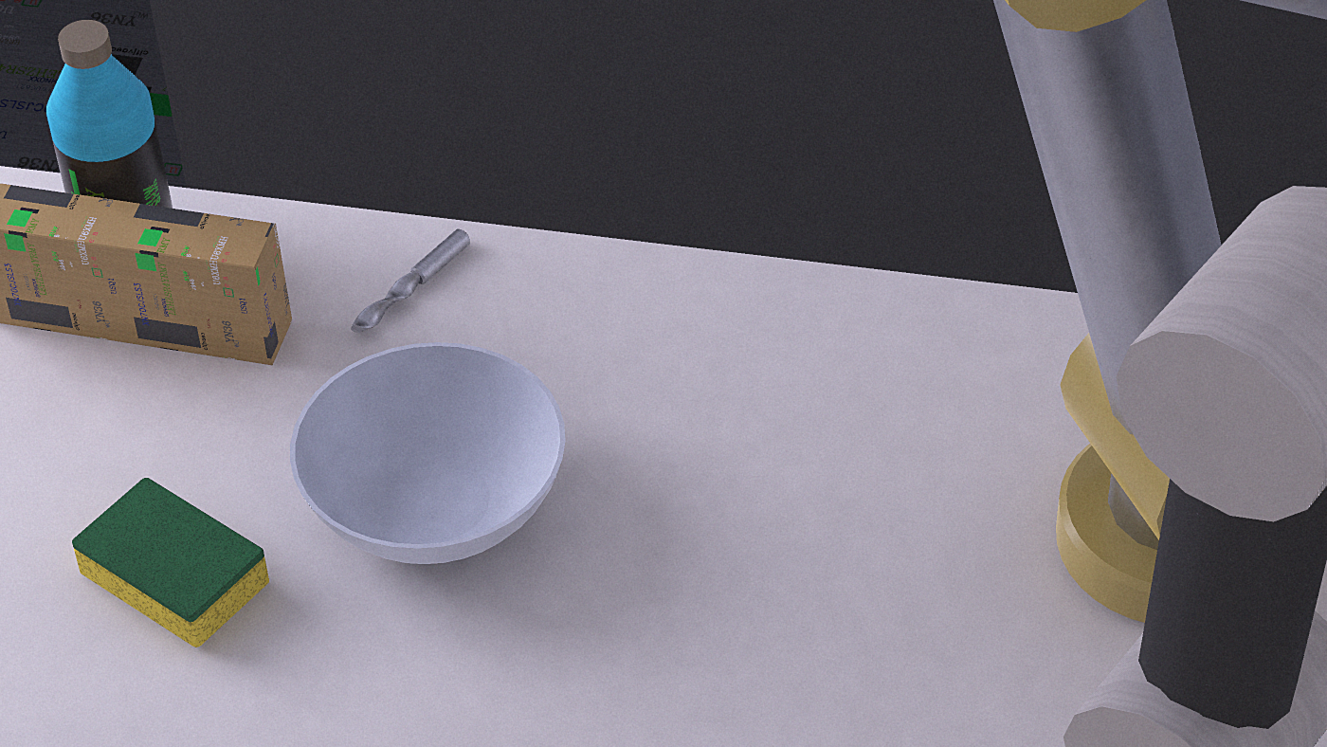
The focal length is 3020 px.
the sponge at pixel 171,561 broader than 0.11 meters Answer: nope
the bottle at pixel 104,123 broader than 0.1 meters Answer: nope
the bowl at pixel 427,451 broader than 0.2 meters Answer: nope
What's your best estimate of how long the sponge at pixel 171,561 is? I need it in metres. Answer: roughly 0.10 meters
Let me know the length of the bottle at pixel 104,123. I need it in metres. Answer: roughly 0.12 meters
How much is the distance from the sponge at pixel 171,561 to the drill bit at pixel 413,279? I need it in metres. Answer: roughly 0.27 meters
